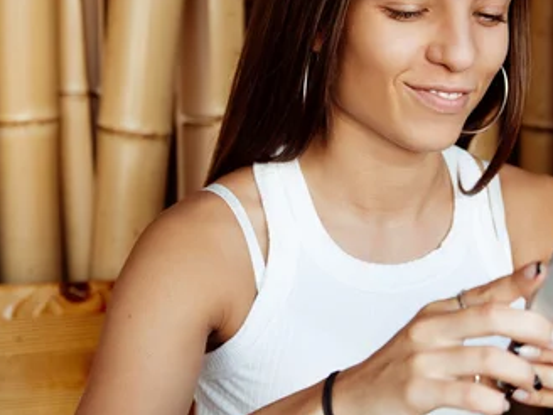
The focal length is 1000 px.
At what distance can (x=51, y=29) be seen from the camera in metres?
1.35

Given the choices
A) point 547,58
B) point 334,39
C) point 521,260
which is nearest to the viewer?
point 334,39

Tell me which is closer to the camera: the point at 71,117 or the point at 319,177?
the point at 319,177

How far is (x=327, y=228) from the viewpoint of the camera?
1.05m

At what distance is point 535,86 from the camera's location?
1.34 metres

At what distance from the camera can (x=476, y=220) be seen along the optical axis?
3.58 feet

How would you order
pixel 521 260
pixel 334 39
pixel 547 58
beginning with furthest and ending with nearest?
pixel 547 58, pixel 521 260, pixel 334 39

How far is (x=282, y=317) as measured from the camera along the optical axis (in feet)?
3.22

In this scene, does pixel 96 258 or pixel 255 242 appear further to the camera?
pixel 96 258

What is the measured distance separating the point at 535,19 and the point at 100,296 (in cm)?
68

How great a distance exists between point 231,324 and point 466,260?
0.26 meters

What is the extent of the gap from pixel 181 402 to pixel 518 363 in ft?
1.23

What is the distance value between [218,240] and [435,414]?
0.29 m

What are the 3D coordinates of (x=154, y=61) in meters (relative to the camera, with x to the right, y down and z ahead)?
(-0.16, -0.19, 1.31)

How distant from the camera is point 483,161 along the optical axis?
1242 mm

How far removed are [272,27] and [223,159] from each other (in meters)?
0.17

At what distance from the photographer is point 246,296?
3.25ft

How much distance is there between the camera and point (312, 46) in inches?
38.4

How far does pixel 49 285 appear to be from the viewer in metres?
1.28

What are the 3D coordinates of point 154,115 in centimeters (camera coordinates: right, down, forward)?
(-16, -12, 133)

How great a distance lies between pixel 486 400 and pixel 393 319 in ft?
1.21

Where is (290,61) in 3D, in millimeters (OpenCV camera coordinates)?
(14, -144, 985)
